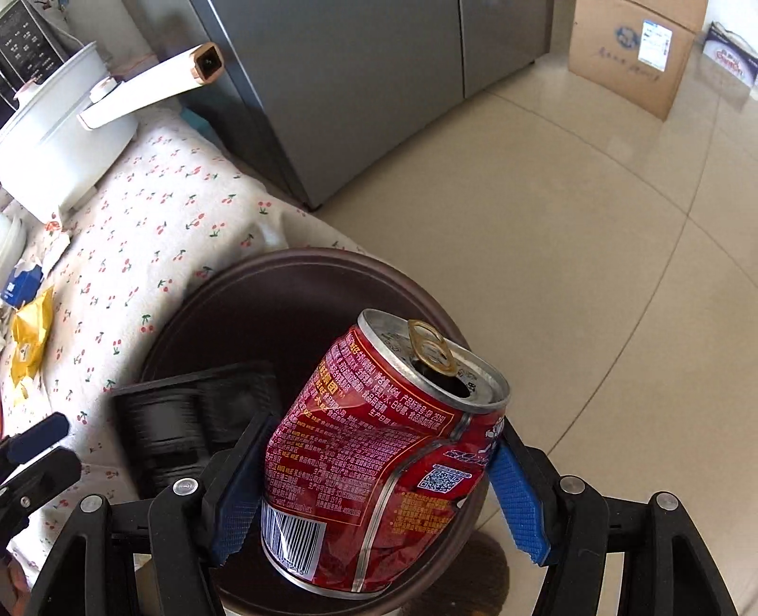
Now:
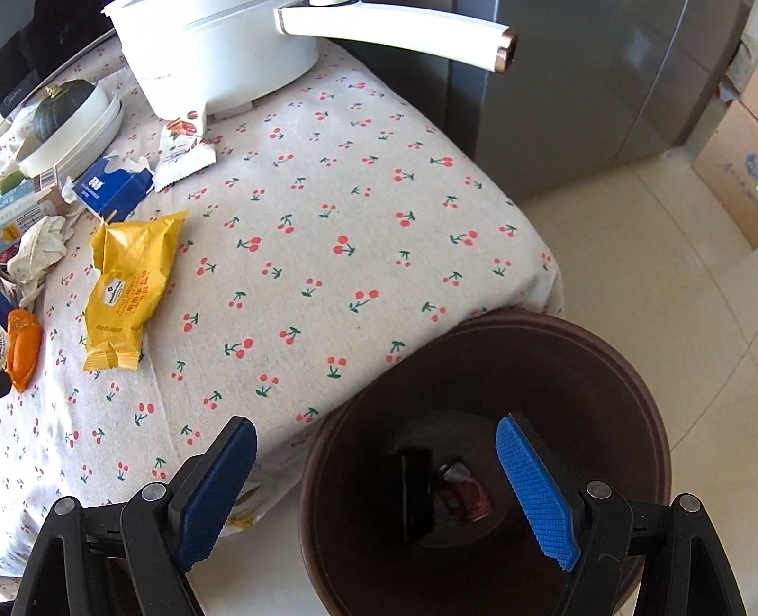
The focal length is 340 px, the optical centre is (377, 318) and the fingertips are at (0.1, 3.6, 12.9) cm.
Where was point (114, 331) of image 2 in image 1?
[24, 374]
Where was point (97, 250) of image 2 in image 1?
[14, 330]
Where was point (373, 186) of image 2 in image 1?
[148, 215]
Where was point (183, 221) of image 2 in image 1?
[53, 290]
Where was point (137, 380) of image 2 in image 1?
[39, 400]
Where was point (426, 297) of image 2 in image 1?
[161, 277]
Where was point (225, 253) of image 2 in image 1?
[74, 301]
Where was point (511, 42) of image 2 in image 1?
[199, 60]
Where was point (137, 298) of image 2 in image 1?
[34, 350]
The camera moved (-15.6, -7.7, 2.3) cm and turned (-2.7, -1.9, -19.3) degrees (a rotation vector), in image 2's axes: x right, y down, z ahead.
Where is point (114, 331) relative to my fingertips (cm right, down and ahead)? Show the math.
Same point in image 1: (24, 374)
Lens distortion: too large to triangulate
Depth: about 17.2 cm
Right of the camera: about -17.1 cm
Down from the camera: about 0.9 cm
Offset = (right, down, depth) - fingertips = (-17.1, 0.9, 17.2) - (0.1, 3.6, 12.9) = (-17.2, -2.7, 4.3) cm
Between the fingers? no
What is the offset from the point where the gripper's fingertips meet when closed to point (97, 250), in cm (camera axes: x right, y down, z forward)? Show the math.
Same point in image 1: (14, 330)
Lens distortion: too large to triangulate
Depth: about 19.7 cm
Right of the camera: about -22.1 cm
Down from the camera: about -5.4 cm
Offset = (right, down, depth) - fingertips = (-22.1, -5.4, 19.7) - (0.1, 3.6, 12.9) = (-22.2, -9.0, 6.8) cm
Between the fingers? no
